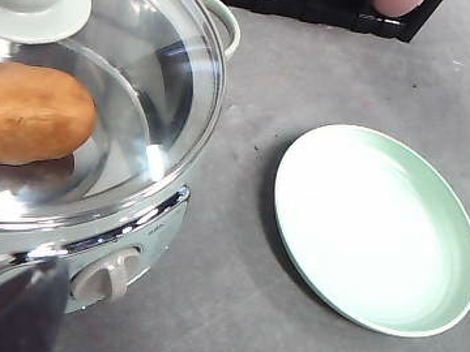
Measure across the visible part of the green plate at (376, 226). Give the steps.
True size ≈ 20.7 cm
Opposite edges: (289, 146), (463, 319)
Apparent size = √((463 - 289)² + (319 - 146)²) = 245 px
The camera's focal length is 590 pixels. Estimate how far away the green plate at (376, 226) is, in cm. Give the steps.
Distance from the camera = focal length × true size / apparent size = 590 × 20.7 / 245 = 49.8 cm
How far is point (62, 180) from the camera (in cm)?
39.0
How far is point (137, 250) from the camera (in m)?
0.323
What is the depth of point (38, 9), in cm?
29.3
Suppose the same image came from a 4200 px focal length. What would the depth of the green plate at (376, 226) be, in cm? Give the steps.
Distance from the camera = focal length × true size / apparent size = 4200 × 20.7 / 245 = 354.9 cm
